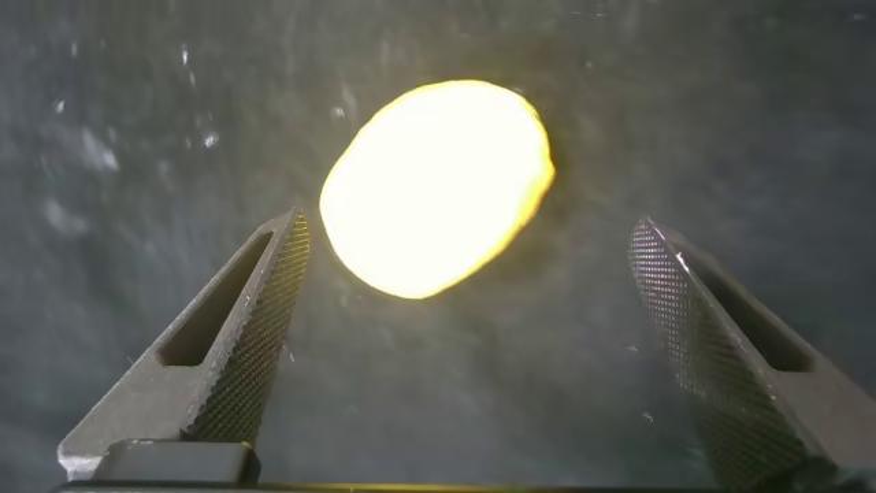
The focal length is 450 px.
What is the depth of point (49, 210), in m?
0.232
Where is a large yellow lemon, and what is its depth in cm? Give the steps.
Position in the image: (440, 178)
Edges: (371, 119), (501, 249)
Size in pixels = sqrt((501 - 371)^2 + (249 - 119)^2) = 184 px
Physical size ≈ 5.7 cm
Depth = focal length * physical size / size in pixels = 450 * 5.7 / 184 = 13.9 cm
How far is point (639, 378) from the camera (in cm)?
18.4
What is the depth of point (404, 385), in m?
0.213
